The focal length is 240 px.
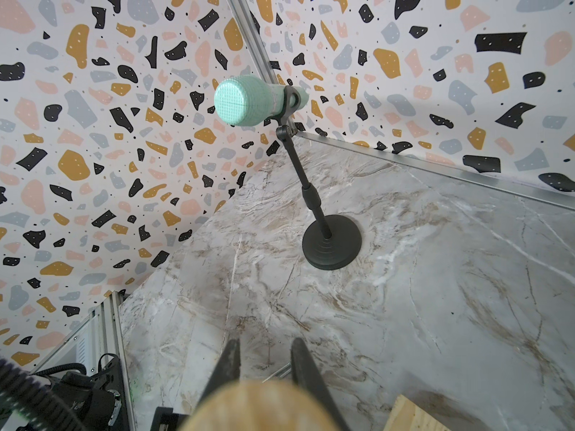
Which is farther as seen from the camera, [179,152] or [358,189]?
[179,152]

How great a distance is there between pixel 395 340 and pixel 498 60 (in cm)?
39.1

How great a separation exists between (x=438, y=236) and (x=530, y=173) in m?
0.174

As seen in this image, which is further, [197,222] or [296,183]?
[197,222]

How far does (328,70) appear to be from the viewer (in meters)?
0.571

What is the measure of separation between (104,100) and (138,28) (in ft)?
0.552

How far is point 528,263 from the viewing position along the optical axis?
14.22 inches

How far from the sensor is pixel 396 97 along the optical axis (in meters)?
0.505

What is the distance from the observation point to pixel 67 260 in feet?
1.883

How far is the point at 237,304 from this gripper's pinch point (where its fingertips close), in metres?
0.424

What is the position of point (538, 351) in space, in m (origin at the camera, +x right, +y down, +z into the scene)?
(0.285, 0.145, 0.306)

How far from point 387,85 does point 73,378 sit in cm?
73.7

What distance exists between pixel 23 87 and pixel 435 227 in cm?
81.5

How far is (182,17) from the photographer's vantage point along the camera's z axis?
1.804 ft

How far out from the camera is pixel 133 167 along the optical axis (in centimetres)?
59.9

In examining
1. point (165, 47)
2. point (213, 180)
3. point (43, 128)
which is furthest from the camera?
point (213, 180)

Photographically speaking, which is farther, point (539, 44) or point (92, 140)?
point (92, 140)

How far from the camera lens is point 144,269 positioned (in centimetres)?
70.8

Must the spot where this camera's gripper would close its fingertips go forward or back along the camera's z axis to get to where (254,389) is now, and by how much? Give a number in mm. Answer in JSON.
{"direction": "back", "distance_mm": 26}

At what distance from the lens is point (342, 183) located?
1.917 ft

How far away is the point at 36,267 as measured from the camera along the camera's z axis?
0.537 m

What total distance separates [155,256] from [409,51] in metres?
0.776

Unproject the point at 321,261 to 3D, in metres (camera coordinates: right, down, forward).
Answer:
(0.061, 0.080, 0.462)

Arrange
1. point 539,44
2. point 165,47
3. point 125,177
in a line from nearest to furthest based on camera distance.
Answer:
point 539,44 → point 165,47 → point 125,177

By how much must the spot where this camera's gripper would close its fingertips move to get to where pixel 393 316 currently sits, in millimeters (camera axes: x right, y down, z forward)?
(164, 90, 282)

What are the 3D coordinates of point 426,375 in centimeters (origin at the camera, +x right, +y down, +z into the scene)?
(17.4, 18.9, 32.5)

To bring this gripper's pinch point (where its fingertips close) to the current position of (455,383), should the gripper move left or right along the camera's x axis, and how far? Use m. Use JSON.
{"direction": "right", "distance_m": 0.208}
